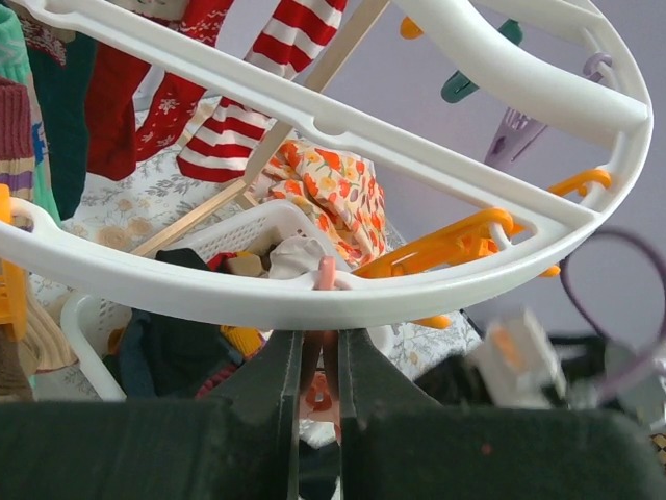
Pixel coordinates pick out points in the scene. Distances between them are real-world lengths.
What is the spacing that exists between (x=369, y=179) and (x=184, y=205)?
34.6cm

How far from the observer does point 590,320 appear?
0.858m

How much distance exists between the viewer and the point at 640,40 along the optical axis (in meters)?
0.641

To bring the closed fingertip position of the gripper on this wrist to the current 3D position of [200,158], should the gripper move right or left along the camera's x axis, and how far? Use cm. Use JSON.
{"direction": "left", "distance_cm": 12.8}

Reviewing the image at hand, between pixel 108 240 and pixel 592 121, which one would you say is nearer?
pixel 592 121

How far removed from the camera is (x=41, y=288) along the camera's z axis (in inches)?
19.47

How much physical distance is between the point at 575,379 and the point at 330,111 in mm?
244

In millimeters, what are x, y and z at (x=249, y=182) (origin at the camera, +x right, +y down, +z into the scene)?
(-131, -105, 700)

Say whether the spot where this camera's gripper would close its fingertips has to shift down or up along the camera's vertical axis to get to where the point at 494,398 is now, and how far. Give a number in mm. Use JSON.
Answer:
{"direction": "down", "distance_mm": 68}

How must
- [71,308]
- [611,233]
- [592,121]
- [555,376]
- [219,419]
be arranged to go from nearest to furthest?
1. [219,419]
2. [592,121]
3. [555,376]
4. [71,308]
5. [611,233]

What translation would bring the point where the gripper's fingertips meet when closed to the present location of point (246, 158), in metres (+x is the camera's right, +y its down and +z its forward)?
(-0.089, -0.117, 0.325)

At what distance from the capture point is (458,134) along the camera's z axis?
0.846 metres

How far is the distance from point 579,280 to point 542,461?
3.035ft

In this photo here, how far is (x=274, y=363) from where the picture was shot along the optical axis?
94mm

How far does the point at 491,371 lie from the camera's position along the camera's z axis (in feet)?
0.876

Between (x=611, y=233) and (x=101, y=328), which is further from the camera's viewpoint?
(x=611, y=233)

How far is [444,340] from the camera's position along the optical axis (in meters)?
0.851

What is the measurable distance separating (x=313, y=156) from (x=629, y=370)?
1.930 ft

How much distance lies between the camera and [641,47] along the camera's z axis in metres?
0.643

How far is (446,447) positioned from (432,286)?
0.087m

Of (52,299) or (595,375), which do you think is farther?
(52,299)

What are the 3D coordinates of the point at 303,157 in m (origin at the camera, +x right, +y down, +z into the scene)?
(-0.052, -0.159, 0.774)

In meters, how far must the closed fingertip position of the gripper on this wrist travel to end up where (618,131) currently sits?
0.135

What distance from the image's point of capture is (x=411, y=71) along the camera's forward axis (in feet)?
2.763

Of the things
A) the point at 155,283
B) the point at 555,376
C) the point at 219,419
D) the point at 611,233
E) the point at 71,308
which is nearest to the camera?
the point at 219,419

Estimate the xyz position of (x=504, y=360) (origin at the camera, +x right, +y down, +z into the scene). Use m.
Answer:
(0.100, 0.065, 0.262)

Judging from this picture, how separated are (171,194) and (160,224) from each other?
60 millimetres
